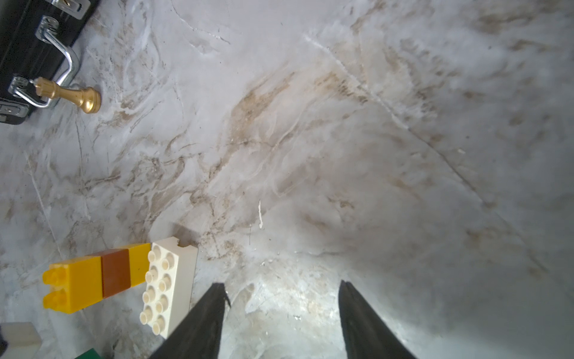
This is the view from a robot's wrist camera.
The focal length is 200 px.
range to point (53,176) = 289 mm
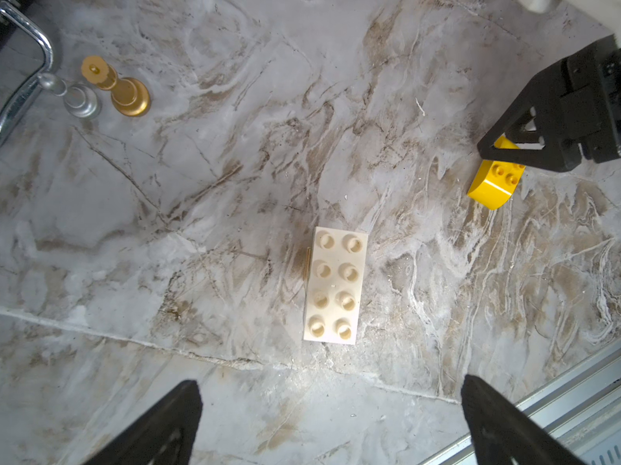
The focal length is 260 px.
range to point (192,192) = 248 mm
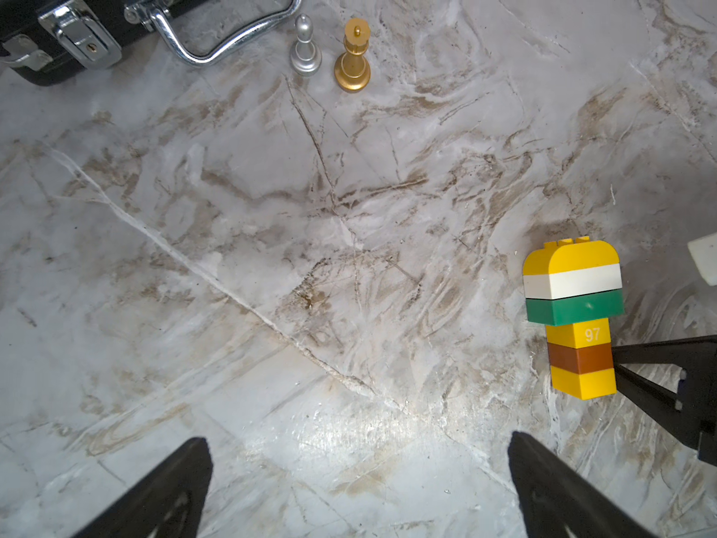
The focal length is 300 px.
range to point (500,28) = 276 mm
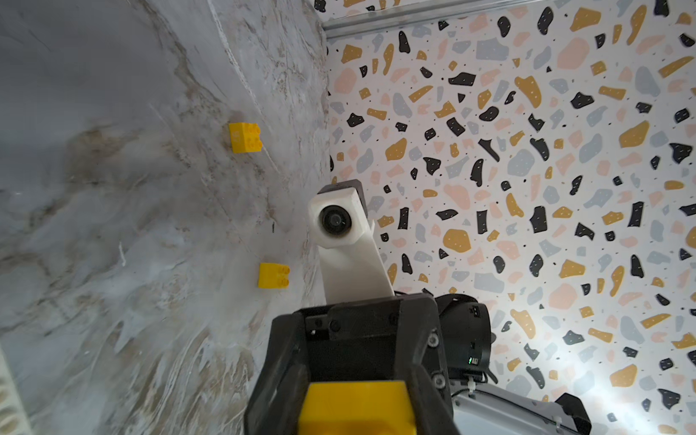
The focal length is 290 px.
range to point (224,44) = 335 mm
